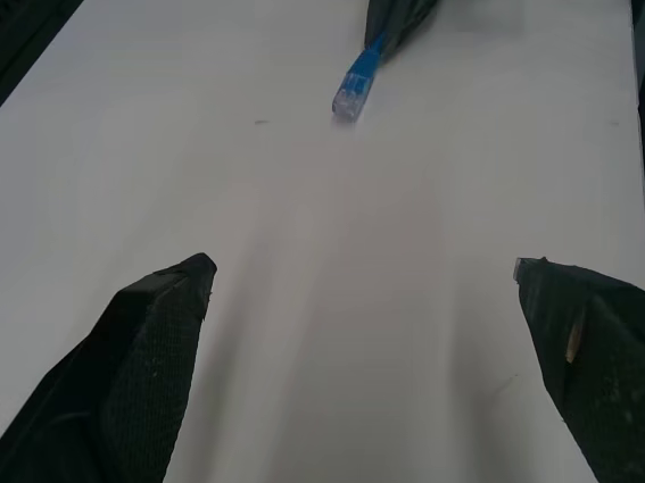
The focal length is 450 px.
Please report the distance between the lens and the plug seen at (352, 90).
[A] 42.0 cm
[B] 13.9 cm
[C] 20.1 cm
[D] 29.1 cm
[C] 20.1 cm
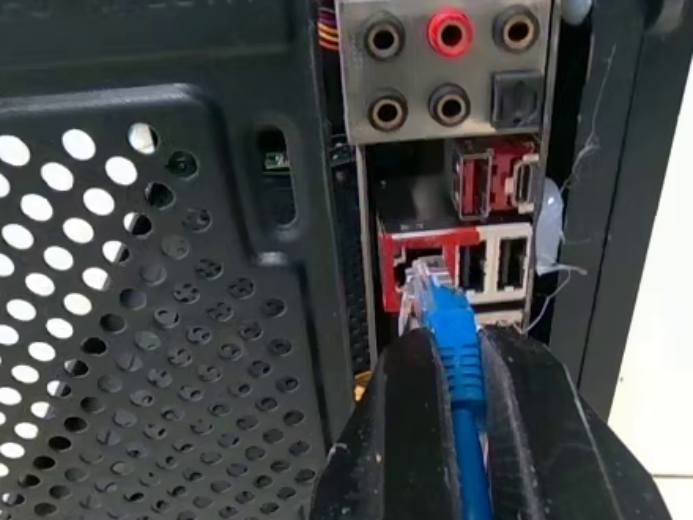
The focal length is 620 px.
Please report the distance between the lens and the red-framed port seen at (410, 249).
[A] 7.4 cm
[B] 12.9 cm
[B] 12.9 cm
